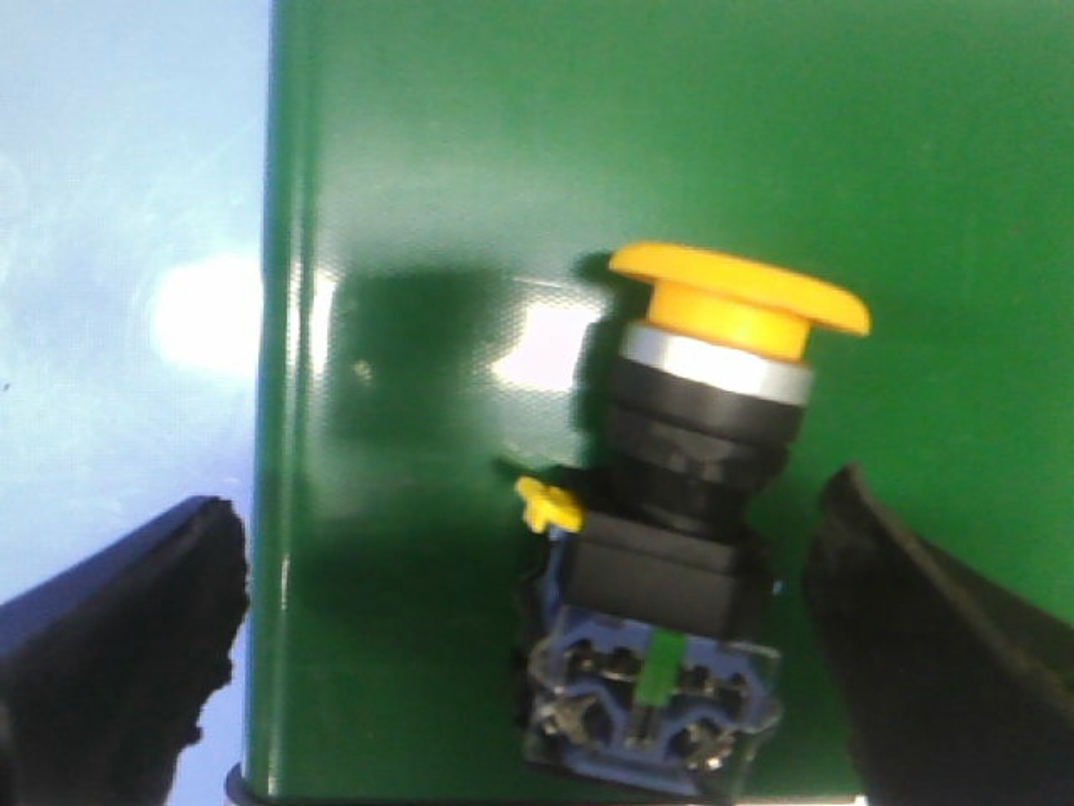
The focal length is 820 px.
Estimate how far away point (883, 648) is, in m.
0.091
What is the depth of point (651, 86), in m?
0.139
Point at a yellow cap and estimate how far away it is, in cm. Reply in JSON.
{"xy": [717, 298], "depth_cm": 11.7}
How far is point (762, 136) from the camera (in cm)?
14.1
